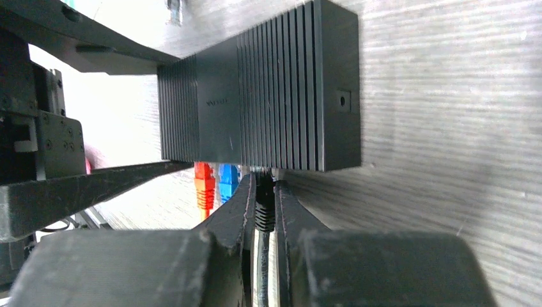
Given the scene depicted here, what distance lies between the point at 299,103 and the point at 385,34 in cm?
4.5

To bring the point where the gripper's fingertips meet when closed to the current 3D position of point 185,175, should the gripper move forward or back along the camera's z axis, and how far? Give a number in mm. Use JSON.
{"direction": "forward", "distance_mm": 86}

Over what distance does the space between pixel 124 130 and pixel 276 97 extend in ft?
0.909

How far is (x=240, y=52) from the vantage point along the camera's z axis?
0.133 m

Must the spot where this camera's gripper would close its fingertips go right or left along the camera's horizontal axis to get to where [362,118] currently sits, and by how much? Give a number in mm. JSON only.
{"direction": "right", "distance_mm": 43}

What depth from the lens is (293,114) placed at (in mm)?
114

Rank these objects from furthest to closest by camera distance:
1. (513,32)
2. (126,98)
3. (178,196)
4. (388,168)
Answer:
(126,98) > (178,196) > (388,168) > (513,32)

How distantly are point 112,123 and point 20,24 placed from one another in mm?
250

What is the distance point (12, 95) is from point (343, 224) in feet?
0.555

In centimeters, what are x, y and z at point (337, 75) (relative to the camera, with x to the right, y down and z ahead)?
(2.5, -3.1, 10.7)

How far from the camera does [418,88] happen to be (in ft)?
0.344

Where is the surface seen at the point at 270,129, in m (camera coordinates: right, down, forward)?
(-0.001, -0.011, 0.123)

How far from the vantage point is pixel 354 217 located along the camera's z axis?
0.420 feet

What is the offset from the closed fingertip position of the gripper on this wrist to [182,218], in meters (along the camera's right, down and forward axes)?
(-0.077, 0.040, 0.096)

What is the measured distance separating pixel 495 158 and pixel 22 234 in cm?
17.8

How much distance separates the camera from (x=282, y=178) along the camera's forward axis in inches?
6.19

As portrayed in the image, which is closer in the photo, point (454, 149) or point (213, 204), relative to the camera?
point (454, 149)

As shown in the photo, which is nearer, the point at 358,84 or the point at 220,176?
the point at 358,84

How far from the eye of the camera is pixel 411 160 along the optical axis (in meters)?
0.109

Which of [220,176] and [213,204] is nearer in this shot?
[220,176]

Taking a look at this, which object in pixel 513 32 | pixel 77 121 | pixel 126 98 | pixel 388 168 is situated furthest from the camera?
pixel 126 98

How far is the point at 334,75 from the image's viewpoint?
0.106m

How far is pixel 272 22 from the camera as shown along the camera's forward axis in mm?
117

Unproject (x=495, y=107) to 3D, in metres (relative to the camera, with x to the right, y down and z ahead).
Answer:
(0.073, -0.016, 0.090)

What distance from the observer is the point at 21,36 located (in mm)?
138

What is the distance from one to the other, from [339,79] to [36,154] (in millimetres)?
164

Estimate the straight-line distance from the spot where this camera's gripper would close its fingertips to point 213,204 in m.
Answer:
0.057
